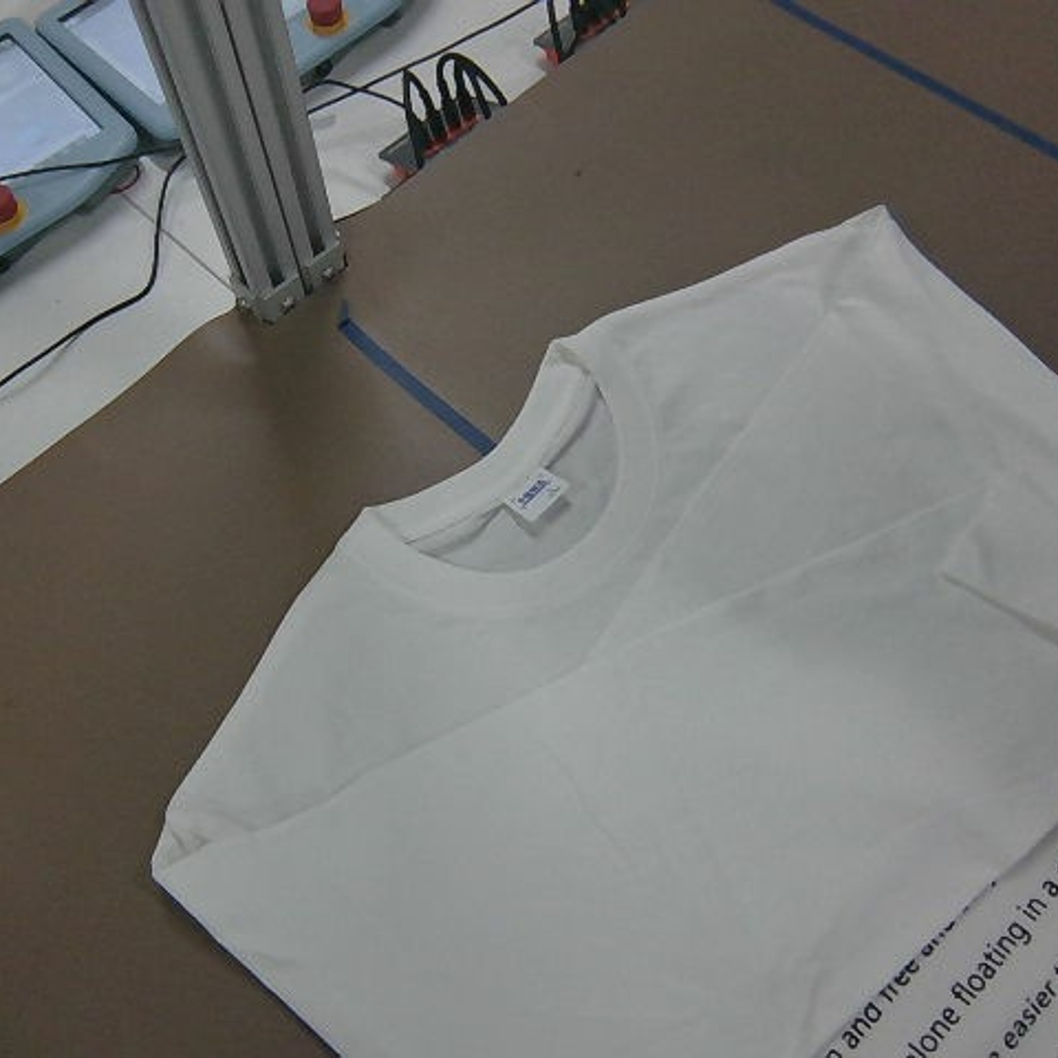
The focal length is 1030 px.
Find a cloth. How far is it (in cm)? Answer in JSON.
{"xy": [633, 770], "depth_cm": 48.0}
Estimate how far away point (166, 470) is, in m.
0.581
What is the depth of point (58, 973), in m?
0.461
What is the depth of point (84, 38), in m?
0.875
